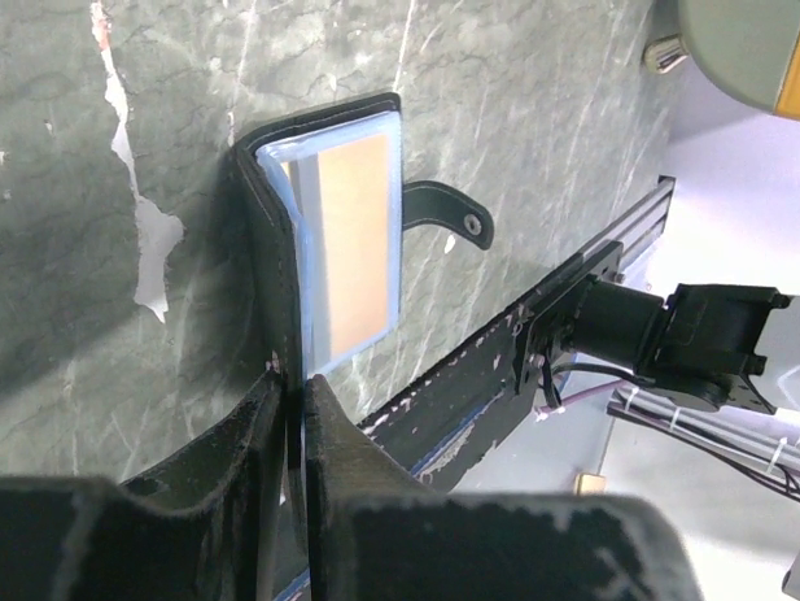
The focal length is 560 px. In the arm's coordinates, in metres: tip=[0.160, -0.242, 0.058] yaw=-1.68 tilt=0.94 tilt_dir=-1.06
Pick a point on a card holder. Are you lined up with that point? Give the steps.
Card holder: pixel (332, 204)
Going straight down, the gripper lands at: (177, 324)
Error right in the image ≈ 0.062 m
Error up in the image ≈ 0.032 m
Image right, in the arm's axes = (cos(yaw), sin(yaw)) = (cos(-1.68), sin(-1.68)) = (-0.109, -0.994)
Image up, in the arm's axes = (-sin(yaw), cos(yaw)) = (0.994, -0.109)
Move = error right × image right + error up × image up = 0.062 × (-0.109, -0.994) + 0.032 × (0.994, -0.109) = (0.025, -0.065) m
New position = tip + move = (0.160, -0.242) + (0.025, -0.065) = (0.185, -0.307) m
Length of the move = √(0.025² + (-0.065)²) = 0.070 m
Lined up (within 0.02 m)? 0.070 ≥ 0.02, so no
